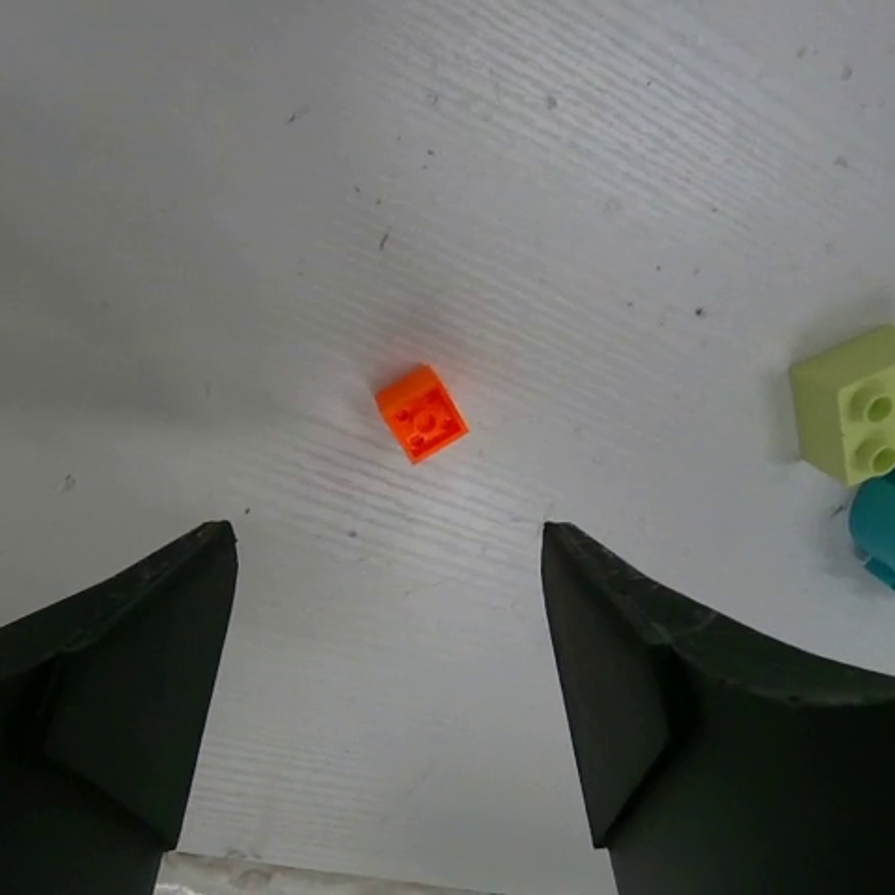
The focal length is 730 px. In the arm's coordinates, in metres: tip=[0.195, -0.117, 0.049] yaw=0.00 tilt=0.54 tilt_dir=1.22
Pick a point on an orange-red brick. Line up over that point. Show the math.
Orange-red brick: at (424, 413)
Going straight down, the gripper lands at: (356, 462)
Gap right in the image ≈ 0.015 m
Gap up in the image ≈ 0.016 m
Image right, in the arm's axes = (cos(yaw), sin(yaw)) = (cos(0.00), sin(0.00)) = (1.000, 0.000)
Image up, in the arm's axes = (-sin(yaw), cos(yaw)) = (0.000, 1.000)
Move = gap right × image right + gap up × image up = 0.015 × (1.000, 0.000) + 0.016 × (0.000, 1.000) = (0.015, 0.016) m
New position = tip + move = (0.195, -0.117) + (0.015, 0.016) = (0.210, -0.101) m
Length of the move = √(0.015² + 0.016²) = 0.022 m
Already lined up (within 0.02 m)? 0.022 ≥ 0.02, so no
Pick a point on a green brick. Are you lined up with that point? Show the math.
Green brick: at (877, 401)
Going straight down, the gripper lands at: (356, 462)
Gap right in the image ≈ 0.134 m
Gap up in the image ≈ 0.013 m
Image right, in the arm's axes = (cos(yaw), sin(yaw)) = (cos(0.00), sin(0.00)) = (1.000, 0.000)
Image up, in the arm's axes = (-sin(yaw), cos(yaw)) = (0.000, 1.000)
Move = gap right × image right + gap up × image up = 0.134 × (1.000, 0.000) + 0.013 × (0.000, 1.000) = (0.134, 0.013) m
New position = tip + move = (0.195, -0.117) + (0.134, 0.013) = (0.329, -0.104) m
Length of the move = √(0.134² + 0.013²) = 0.135 m
Lined up (within 0.02 m)? 0.135 ≥ 0.02, so no
